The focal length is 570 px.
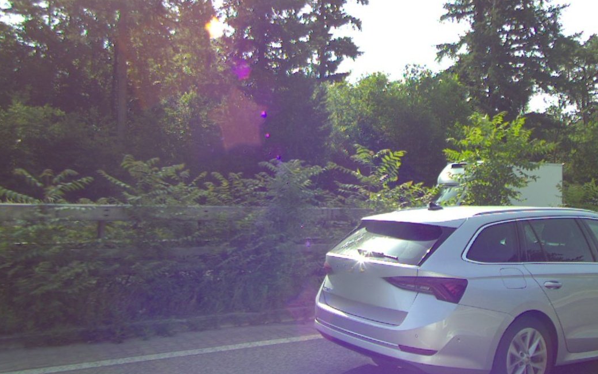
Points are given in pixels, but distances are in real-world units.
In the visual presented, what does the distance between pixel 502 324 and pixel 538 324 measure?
0.43 meters

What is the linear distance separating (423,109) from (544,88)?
13.9 m

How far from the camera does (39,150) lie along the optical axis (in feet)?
106

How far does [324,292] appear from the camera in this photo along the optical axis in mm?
3370

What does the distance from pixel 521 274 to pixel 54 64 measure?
48373mm

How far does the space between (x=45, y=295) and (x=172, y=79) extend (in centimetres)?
3483

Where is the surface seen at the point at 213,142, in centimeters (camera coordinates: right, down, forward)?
(-494, -249, 3298)

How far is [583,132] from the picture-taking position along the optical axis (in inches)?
1967

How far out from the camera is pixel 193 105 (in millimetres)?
33488

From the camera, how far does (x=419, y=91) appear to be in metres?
40.3

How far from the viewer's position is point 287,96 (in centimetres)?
3841

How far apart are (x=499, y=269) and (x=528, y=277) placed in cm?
30

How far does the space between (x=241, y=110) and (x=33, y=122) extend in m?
12.0

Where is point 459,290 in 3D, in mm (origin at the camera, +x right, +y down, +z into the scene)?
(1108, 690, 3888)

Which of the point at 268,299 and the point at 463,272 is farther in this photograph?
the point at 463,272

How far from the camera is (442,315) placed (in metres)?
3.88

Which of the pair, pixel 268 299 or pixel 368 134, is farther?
pixel 368 134

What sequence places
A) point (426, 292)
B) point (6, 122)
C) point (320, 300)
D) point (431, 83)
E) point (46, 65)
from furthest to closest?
point (46, 65)
point (431, 83)
point (6, 122)
point (426, 292)
point (320, 300)

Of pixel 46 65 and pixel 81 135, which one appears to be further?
pixel 46 65

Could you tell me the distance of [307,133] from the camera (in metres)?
37.3

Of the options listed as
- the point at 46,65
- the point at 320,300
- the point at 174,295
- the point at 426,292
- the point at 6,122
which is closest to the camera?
the point at 174,295

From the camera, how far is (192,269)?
3134 millimetres

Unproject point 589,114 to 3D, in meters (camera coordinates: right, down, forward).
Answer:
(31.08, -7.40, 60.94)
